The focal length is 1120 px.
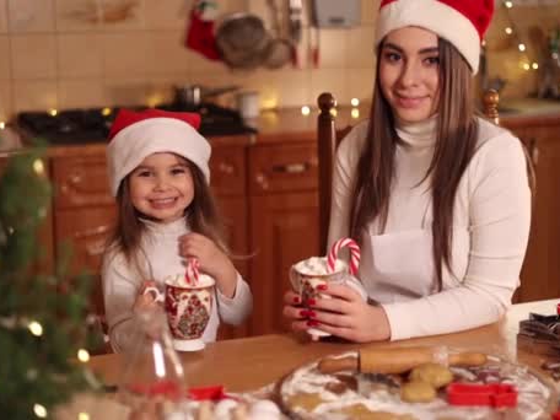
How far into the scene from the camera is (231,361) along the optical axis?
5.33 ft

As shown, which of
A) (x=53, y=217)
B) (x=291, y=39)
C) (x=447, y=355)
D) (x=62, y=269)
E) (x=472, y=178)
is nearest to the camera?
(x=62, y=269)

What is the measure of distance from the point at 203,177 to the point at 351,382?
2.38 feet

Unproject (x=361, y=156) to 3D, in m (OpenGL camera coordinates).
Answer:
(0.16, 0.10, -2.16)

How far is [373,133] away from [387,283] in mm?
286

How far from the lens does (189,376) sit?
1564 millimetres

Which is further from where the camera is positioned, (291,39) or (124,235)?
(291,39)

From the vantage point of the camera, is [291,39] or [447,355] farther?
[291,39]

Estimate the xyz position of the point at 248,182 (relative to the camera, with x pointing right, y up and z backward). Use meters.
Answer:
(-0.09, 0.08, -3.39)

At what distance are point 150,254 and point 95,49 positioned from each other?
1.79 m

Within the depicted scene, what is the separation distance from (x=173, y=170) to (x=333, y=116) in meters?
0.51

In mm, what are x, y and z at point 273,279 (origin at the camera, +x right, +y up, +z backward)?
(-21, -218, -3528)

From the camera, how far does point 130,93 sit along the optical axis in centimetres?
376

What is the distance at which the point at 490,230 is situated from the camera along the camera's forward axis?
193 centimetres

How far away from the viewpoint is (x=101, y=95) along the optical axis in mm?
3733

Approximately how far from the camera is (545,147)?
376 cm

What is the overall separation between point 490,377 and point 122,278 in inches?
30.7

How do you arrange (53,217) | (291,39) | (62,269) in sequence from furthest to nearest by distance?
(291,39), (53,217), (62,269)

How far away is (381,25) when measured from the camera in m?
2.08

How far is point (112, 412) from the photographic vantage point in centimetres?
132

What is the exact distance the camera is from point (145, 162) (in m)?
2.05

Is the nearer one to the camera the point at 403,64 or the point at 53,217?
the point at 403,64

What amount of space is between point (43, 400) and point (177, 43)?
2.92m
